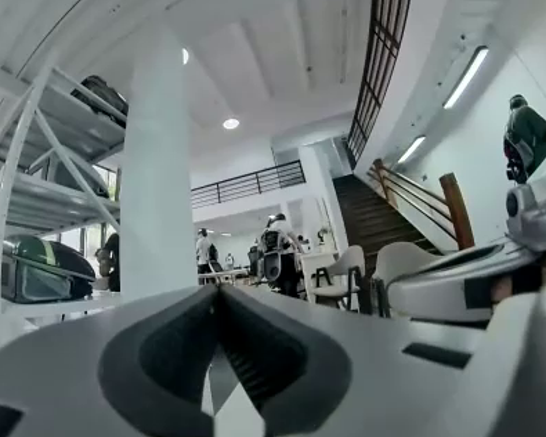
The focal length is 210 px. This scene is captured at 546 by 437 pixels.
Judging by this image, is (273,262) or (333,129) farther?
(333,129)

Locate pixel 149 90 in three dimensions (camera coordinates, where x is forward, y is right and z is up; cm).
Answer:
(77.8, -57.7, 62.7)

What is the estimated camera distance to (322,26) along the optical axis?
4.14 m

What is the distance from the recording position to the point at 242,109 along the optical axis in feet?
21.66

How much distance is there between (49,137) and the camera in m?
0.42

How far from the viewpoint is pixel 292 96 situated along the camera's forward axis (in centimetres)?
641.9

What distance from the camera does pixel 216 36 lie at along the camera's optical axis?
146.53 inches

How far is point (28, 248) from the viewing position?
389mm

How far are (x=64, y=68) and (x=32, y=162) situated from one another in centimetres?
103.6

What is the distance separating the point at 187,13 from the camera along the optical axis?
3.060 feet

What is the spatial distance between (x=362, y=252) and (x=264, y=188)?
15.674ft

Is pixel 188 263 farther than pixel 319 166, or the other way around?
pixel 319 166

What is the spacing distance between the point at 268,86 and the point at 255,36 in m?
1.84

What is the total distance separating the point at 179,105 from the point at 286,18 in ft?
16.54

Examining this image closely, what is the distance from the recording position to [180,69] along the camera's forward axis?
1.00 metres

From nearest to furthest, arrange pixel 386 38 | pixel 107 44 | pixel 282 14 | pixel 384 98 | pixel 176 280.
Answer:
pixel 176 280 → pixel 107 44 → pixel 386 38 → pixel 384 98 → pixel 282 14

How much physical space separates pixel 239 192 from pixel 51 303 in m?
6.23

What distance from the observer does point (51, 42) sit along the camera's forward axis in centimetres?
67.9

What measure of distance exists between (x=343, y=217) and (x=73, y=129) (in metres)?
2.60

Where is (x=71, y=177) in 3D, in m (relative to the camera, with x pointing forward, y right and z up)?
(0.577, -0.798, 0.140)

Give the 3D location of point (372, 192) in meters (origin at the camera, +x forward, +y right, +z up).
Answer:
(4.721, 2.247, 0.519)

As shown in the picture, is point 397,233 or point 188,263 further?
point 397,233

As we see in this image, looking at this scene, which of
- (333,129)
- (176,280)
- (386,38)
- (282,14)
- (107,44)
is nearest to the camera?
(176,280)
